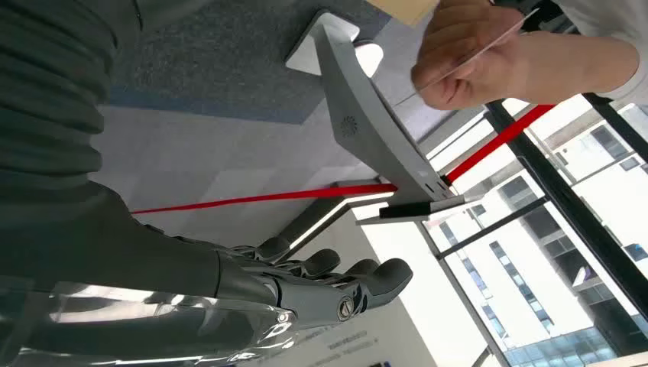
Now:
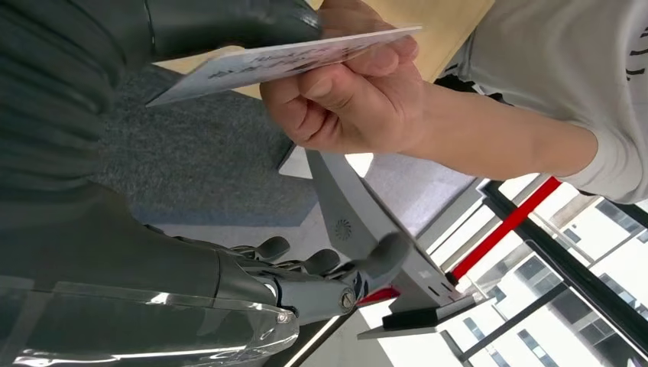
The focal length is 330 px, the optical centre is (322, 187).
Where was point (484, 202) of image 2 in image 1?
[485, 116]
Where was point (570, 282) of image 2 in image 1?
[550, 197]
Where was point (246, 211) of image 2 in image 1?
[250, 104]
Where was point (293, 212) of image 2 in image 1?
[296, 110]
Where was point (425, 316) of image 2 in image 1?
[418, 209]
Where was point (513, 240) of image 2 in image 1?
[505, 156]
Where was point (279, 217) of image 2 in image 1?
[282, 114]
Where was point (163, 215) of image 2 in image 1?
[167, 101]
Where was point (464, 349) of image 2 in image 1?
[441, 250]
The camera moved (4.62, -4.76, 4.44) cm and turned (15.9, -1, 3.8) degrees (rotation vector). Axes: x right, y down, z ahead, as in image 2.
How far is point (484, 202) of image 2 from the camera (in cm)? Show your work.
Match in image 1: (485, 116)
Lens distortion: small
Without the rotation = (485, 116) rotated by (-15.9, 1, -3.8) degrees = (486, 198)
Disparity in y = 198 − 202 = -4 px, too small to triangulate
Depth ≈ 340.5 cm
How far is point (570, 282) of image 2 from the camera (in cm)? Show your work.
Match in image 1: (550, 197)
Lens distortion: small
Without the rotation = (550, 197) rotated by (-15.9, 1, -3.8) degrees = (572, 276)
Disparity in y = 276 − 282 = -6 px, too small to triangulate
Depth ≈ 272.4 cm
